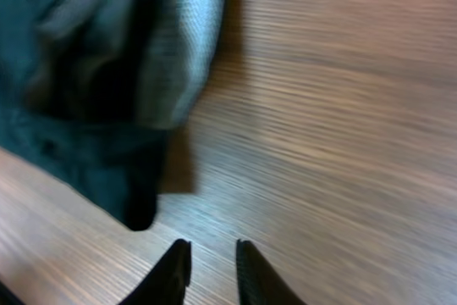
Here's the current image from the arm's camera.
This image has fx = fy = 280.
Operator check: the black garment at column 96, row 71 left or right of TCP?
Looks like left.
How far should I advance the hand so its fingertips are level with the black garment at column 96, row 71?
0.106 metres more.
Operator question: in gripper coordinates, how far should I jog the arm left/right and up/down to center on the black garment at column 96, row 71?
It's 0.075 metres left and 0.045 metres up in the gripper's frame.
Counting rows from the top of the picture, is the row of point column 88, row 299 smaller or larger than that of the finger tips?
The row number is larger for point column 88, row 299.
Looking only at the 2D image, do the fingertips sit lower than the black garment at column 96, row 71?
Yes.
